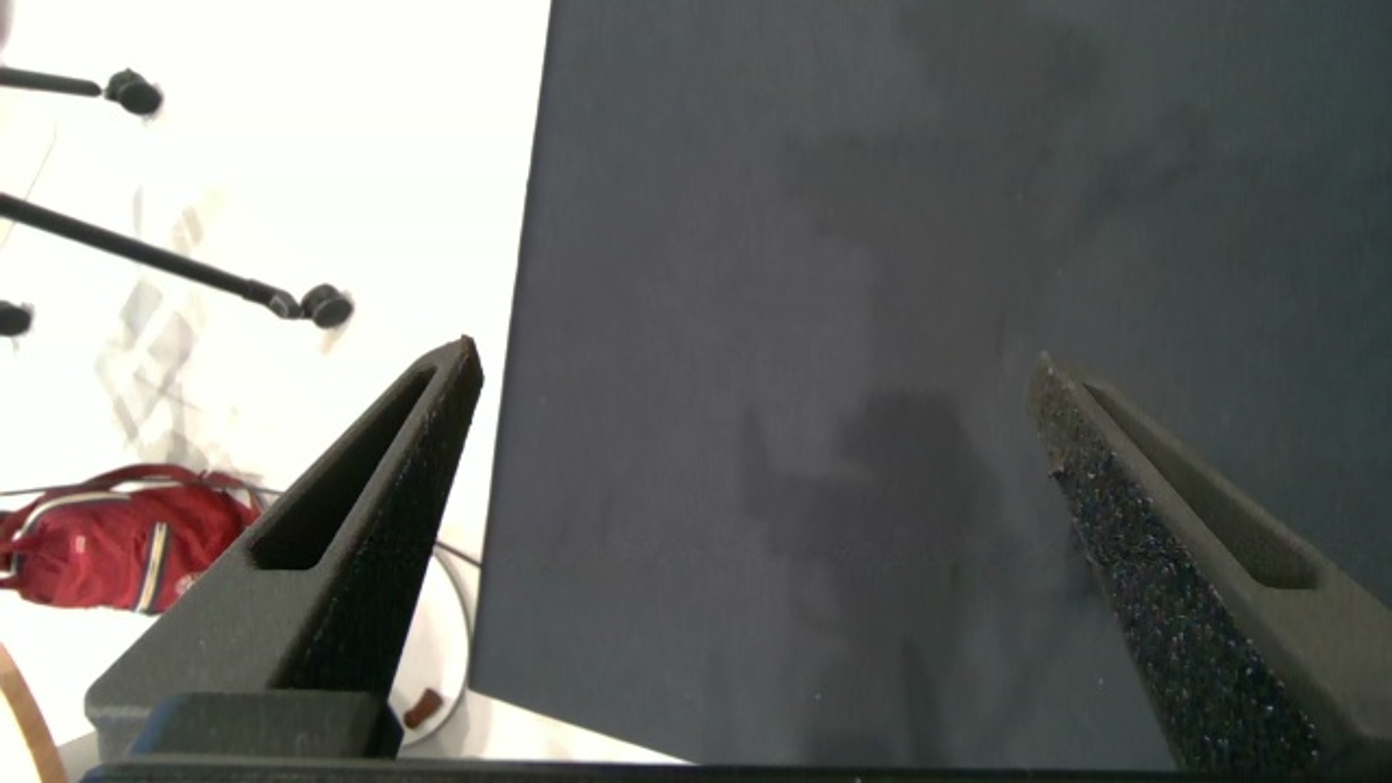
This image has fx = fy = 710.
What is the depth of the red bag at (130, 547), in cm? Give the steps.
Physical size: about 30.3 cm
Edges: (130, 466), (130, 610)
Size in the image = 610 - 466 = 144 px
Depth = focal length * physical size / size in the image = 710 * 30.3 / 144 = 149.4 cm
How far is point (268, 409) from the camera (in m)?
1.483
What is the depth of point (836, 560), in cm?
38.9
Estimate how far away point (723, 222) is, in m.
0.404
